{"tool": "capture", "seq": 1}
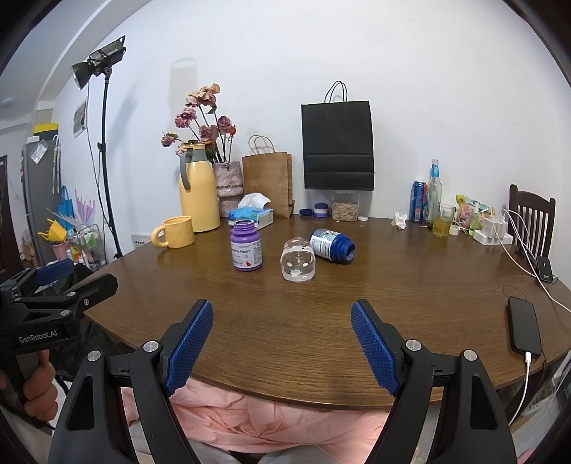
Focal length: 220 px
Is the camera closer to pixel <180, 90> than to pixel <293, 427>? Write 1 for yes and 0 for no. 0
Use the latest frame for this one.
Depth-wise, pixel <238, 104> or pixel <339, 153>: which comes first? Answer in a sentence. It's pixel <339, 153>.
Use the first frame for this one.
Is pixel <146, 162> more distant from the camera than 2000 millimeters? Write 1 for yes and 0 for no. 0
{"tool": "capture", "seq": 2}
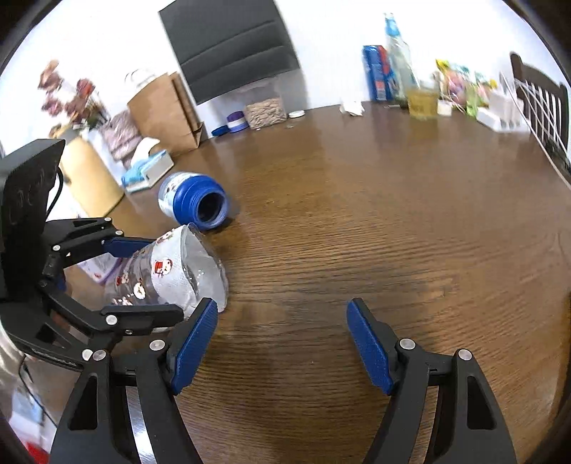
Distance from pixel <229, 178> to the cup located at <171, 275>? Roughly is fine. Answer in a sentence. I'd say 237 millimeters.
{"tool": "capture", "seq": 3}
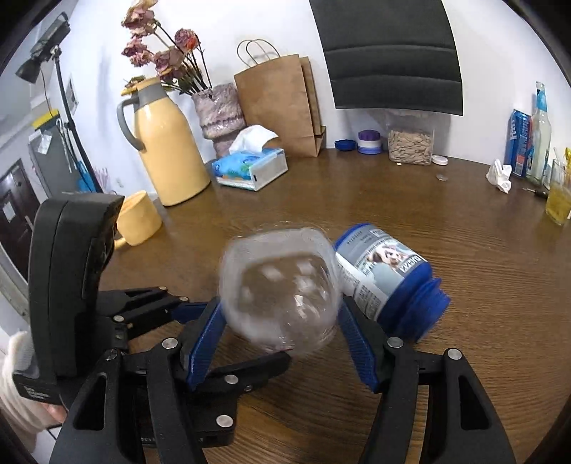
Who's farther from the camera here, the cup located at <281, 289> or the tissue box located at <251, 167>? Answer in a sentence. The tissue box is further.
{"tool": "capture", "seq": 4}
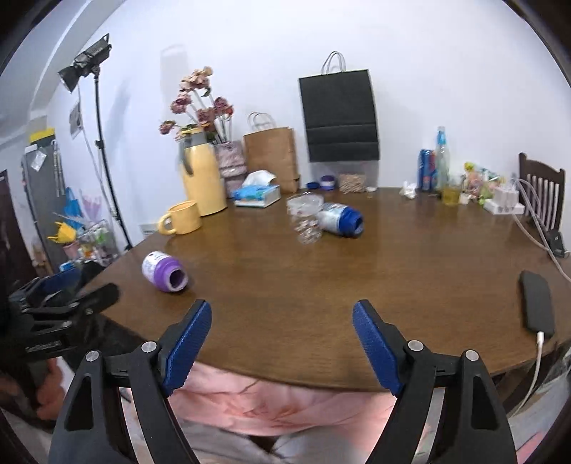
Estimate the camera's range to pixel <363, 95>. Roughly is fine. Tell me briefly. Estimated at 551 millimeters.
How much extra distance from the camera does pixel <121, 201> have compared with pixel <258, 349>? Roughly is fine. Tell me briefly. Roughly 1058 millimeters.
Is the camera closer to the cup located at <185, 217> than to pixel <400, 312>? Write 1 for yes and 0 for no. 0
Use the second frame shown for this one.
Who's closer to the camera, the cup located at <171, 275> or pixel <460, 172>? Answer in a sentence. The cup located at <171, 275> is in front.
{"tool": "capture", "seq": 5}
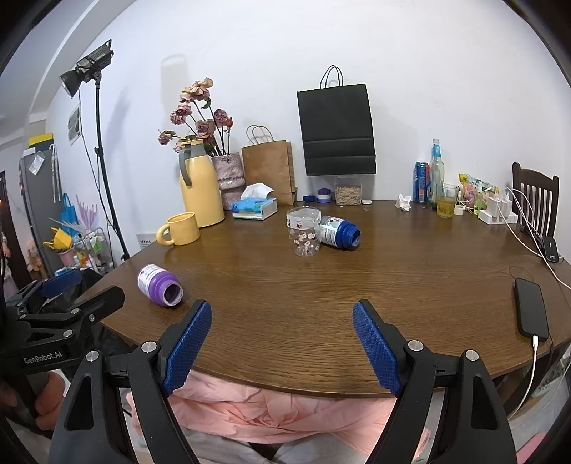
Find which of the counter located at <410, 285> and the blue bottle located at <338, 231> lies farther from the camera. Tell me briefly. Probably the blue bottle.
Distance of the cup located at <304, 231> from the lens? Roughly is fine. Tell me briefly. About 428 millimeters.
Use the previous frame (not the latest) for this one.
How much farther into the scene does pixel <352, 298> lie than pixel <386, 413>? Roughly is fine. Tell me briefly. Roughly 125 millimeters farther from the camera.
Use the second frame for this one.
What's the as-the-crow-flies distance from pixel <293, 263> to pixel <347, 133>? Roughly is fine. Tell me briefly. Just about 279 millimeters.
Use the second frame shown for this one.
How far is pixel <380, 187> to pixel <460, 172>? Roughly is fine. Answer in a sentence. My estimate is 117 millimeters.
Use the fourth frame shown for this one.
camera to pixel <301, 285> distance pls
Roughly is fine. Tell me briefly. About 336 millimeters.
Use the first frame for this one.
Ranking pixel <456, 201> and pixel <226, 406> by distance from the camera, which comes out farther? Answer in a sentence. Pixel <456, 201> is the farther one.
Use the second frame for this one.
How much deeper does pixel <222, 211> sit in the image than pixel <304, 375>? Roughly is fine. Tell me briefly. Around 105 millimeters deeper.
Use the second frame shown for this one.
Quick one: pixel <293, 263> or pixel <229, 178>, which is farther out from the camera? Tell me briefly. Pixel <229, 178>.
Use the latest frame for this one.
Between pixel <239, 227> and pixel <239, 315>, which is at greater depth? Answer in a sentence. That would be pixel <239, 227>.
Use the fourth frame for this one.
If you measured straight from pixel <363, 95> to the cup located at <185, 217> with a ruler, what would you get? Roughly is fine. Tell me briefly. Just about 672 millimeters.
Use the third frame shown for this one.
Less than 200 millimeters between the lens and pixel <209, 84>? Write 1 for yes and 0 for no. 0
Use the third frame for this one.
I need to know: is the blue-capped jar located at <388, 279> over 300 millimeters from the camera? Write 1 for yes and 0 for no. 0
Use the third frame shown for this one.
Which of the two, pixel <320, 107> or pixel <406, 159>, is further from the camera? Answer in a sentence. Pixel <320, 107> is more distant.
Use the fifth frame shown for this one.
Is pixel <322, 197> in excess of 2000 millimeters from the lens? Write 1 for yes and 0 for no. 0
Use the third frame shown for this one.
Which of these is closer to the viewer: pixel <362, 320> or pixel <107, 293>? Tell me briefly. Pixel <362, 320>, it seems.
